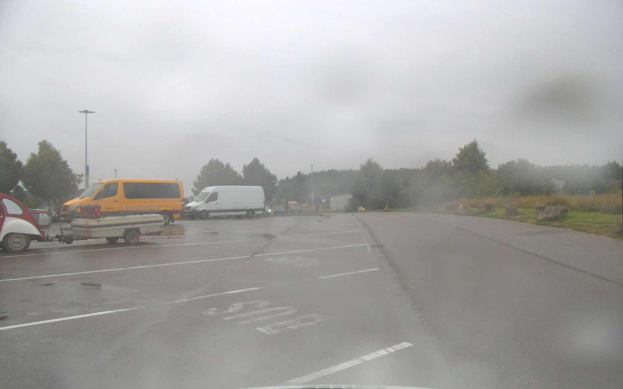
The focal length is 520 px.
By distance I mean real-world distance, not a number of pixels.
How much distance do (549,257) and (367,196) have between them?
220ft

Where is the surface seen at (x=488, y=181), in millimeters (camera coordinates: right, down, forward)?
(21706, -1164, 66015)

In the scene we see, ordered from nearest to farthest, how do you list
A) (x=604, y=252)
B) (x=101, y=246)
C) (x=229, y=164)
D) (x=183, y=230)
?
(x=604, y=252) < (x=101, y=246) < (x=183, y=230) < (x=229, y=164)

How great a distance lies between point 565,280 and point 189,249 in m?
9.14

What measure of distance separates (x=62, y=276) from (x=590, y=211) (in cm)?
1957

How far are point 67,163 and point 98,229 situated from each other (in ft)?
111

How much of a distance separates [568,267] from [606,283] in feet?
5.57

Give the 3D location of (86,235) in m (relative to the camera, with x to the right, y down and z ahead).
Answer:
(-6.34, 1.15, 14.42)

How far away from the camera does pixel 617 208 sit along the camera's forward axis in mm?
20007

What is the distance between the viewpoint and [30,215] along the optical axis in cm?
1325

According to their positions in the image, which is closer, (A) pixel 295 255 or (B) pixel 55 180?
(A) pixel 295 255

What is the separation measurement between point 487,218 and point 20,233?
19.3 metres

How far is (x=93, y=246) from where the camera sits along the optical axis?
14.3 metres

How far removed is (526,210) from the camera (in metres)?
26.3

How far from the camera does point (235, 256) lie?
12255 millimetres

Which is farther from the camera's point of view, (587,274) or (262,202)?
(262,202)

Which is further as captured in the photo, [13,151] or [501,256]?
[13,151]

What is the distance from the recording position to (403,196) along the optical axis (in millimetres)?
64070

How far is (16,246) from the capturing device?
42.4 ft

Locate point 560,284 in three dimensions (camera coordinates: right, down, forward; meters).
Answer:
(3.72, 1.35, 7.99)

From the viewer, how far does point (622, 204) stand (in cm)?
1969

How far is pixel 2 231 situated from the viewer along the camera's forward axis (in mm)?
12771

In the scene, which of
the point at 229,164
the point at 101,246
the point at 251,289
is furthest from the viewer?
the point at 229,164
